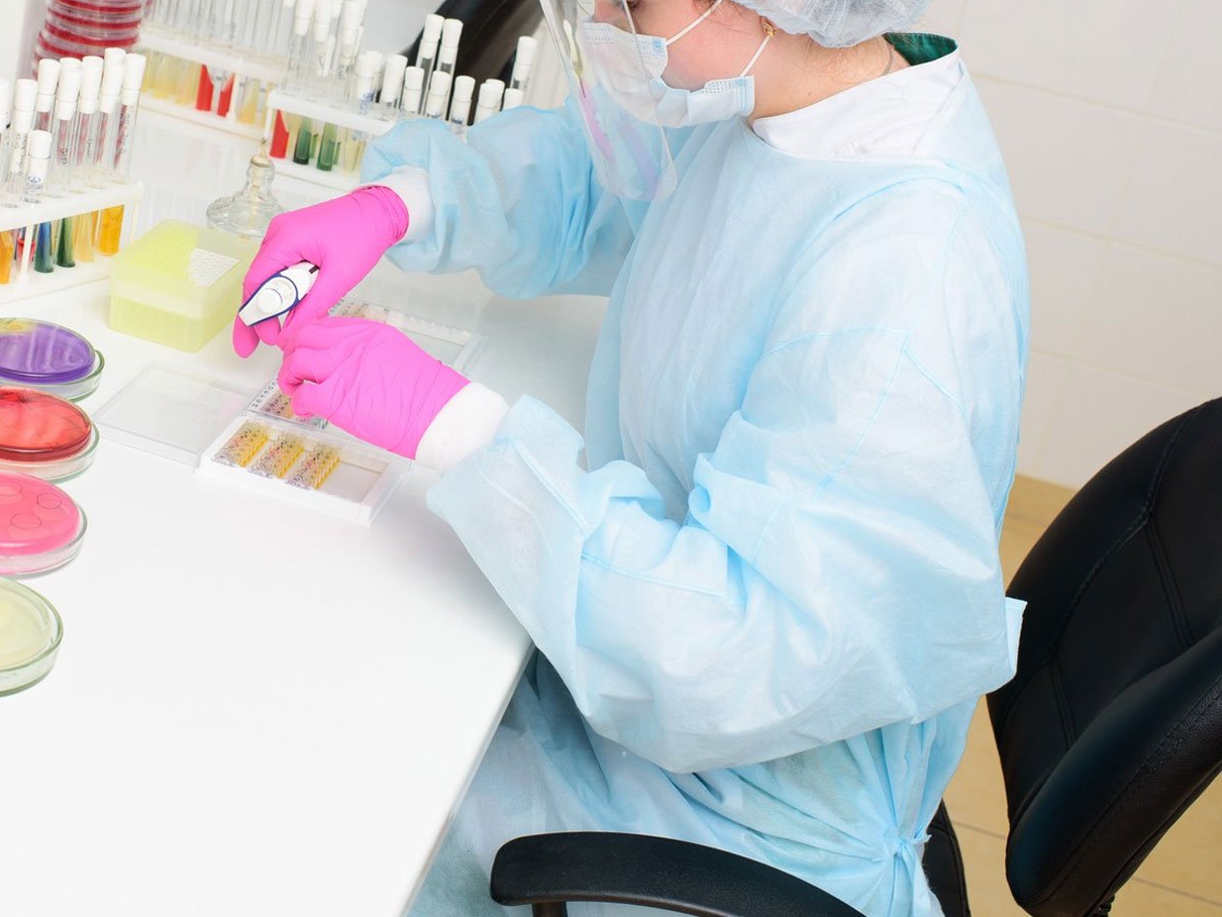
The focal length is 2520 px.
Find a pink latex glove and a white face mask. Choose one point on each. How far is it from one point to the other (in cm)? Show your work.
Pink latex glove: pixel (368, 382), depth ≈ 166.7 cm
White face mask: pixel (647, 70), depth ≈ 168.8 cm
Offset across the image ≈ 27.9 cm
Depth offset = 168.8 - 166.7 = 2.1 cm
Straight-line distance = √(offset across the image² + depth offset²) = √(27.9² + 2.1²) = 28.0 cm
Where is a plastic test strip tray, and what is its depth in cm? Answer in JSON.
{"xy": [309, 442], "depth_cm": 174.6}
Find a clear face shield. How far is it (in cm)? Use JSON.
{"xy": [608, 80], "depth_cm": 172.1}
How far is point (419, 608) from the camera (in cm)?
162.0
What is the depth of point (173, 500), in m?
1.664
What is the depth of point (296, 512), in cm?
168.4
